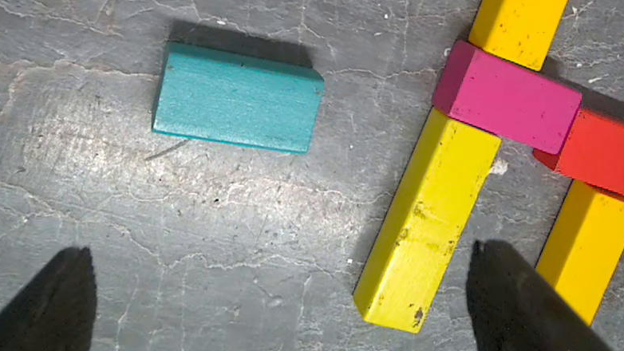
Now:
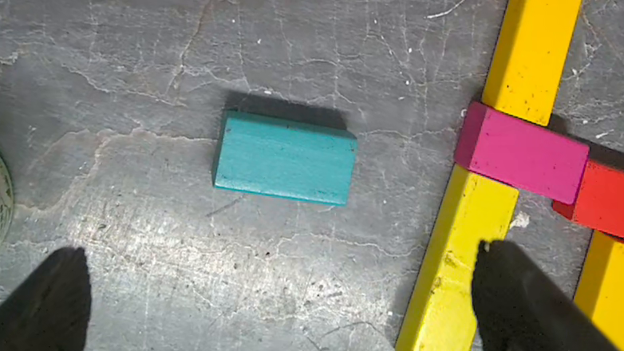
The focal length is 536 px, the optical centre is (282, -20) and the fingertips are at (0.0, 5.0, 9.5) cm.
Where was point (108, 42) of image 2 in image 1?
out of view
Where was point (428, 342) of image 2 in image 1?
[388, 293]
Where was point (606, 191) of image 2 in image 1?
[594, 141]
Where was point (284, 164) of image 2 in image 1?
[237, 107]
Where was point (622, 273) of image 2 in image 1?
[600, 223]
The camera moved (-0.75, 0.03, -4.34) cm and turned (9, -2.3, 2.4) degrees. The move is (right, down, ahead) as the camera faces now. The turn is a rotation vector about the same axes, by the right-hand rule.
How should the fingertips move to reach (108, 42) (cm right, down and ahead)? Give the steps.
Match in image 1: out of view, so can't triangulate
Depth ≈ 23.2 cm
Right of the camera ≈ -7.5 cm
Down from the camera ≈ 2.5 cm
From the fingertips = (right, down, depth) − fingertips = (-7.5, 2.5, 23.2) − (0.0, 5.0, 9.5) = (-7.5, -2.5, 13.7) cm
Between the fingers? no
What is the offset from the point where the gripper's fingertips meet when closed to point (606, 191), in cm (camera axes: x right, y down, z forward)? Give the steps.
Match in image 1: (594, 141)
Lens distortion: small
Corrected for the turn = (594, 141) rotated by (-9, 2.3, -2.4) degrees = (653, 229)
Parallax in x = 653 − 606 = 47 px
Pixels from centre = 653 − 282 = 371 px
Depth = (focal length × move right − pixels from centre × move ahead) / parallax = (536 × (-0.75) − 371 × (-4.34)) / 47 = (-402 − (-1610.14)) / 47 = 1208.14 / 47 = 25.7 cm
Right of the camera ≈ 15.6 cm
Down from the camera ≈ 9.5 cm
From the fingertips = (right, down, depth) − fingertips = (15.6, 9.5, 25.7) − (0.0, 5.0, 9.5) = (15.6, 4.5, 16.2) cm
Between the fingers? no
